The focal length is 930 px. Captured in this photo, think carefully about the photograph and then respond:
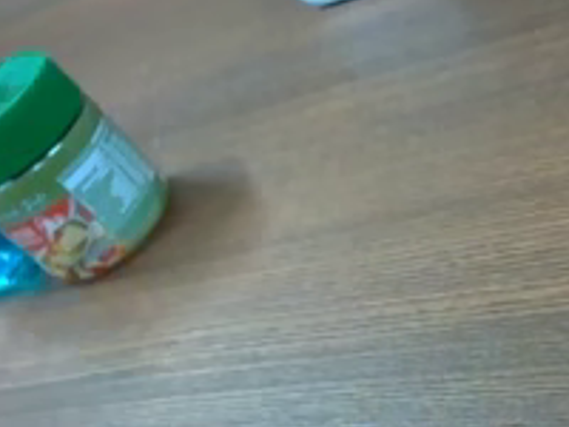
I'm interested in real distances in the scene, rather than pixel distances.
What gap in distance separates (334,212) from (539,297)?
0.115 m

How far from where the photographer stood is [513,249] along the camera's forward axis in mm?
296

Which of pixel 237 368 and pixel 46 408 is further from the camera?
pixel 46 408

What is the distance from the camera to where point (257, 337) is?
0.345 m

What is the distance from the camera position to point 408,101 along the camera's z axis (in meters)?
0.395

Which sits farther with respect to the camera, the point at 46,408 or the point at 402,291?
the point at 46,408

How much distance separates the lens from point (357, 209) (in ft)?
1.195

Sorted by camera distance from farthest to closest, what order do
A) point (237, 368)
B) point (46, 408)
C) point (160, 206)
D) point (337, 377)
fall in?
1. point (160, 206)
2. point (46, 408)
3. point (237, 368)
4. point (337, 377)

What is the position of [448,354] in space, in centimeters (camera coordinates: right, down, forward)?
(5.0, 4.3, 28.2)

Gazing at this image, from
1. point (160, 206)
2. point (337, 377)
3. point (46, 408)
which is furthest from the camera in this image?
point (160, 206)

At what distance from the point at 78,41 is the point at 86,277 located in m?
0.308

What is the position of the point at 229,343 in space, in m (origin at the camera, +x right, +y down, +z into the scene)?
(-0.018, 0.047, 0.352)

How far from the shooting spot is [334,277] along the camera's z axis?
13.46 inches

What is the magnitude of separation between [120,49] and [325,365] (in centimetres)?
38.3

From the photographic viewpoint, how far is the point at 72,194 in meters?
0.416

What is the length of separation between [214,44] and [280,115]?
0.125m

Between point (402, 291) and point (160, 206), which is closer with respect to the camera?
point (402, 291)

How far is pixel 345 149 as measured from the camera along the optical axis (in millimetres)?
399

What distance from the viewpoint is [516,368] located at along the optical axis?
26.1cm

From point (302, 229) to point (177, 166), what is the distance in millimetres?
120

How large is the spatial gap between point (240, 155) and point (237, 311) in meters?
0.106

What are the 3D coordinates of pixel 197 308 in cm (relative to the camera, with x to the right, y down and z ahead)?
(-3.1, 3.7, 38.1)

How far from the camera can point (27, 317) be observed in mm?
457
